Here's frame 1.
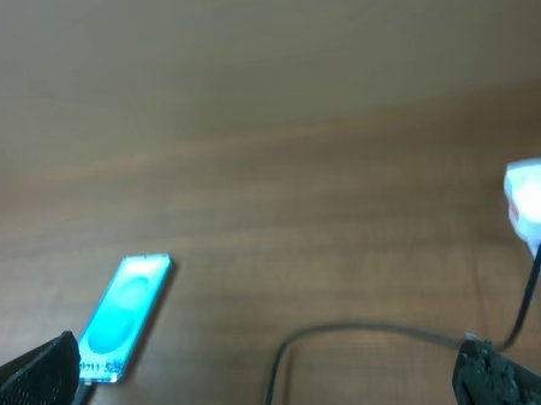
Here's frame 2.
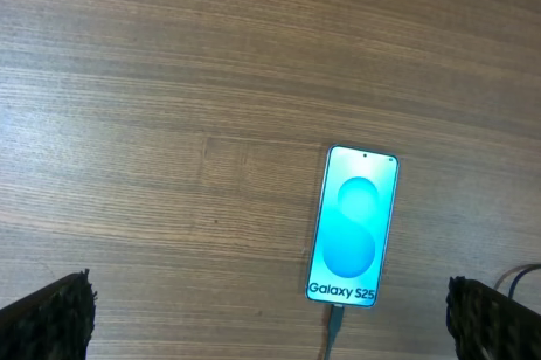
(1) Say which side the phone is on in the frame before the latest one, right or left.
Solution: left
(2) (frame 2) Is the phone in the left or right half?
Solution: right
